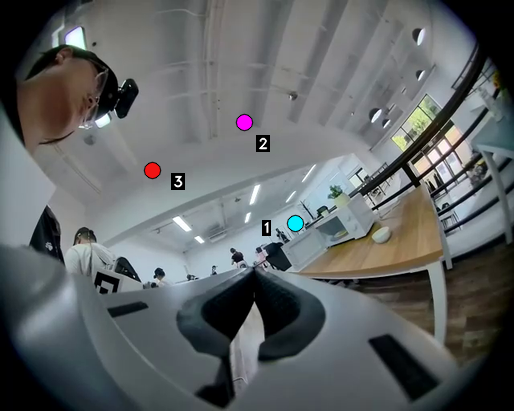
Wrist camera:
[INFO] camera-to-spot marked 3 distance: 1.66 metres.
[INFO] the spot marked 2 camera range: 2.49 metres.
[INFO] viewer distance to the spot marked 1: 6.12 metres.
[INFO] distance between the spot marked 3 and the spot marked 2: 2.21 metres.
